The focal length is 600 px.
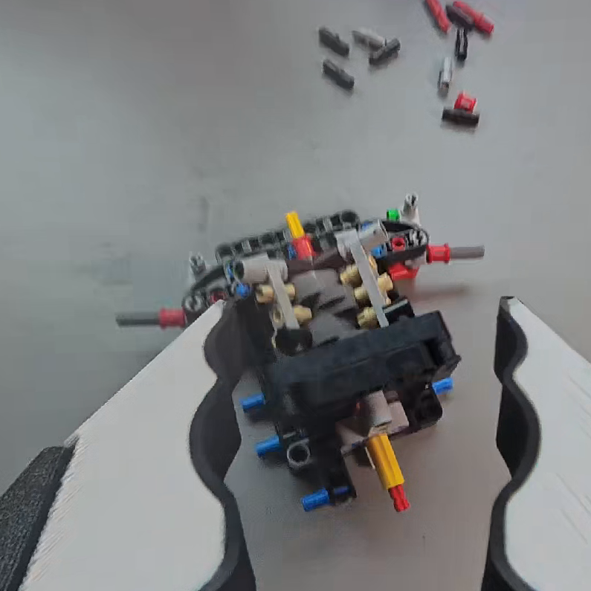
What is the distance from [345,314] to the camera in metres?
0.191

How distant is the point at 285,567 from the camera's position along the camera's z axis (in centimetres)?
18.3

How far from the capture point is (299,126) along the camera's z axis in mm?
269

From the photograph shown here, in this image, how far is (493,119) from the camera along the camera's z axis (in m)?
0.270

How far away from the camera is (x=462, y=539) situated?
18.5cm
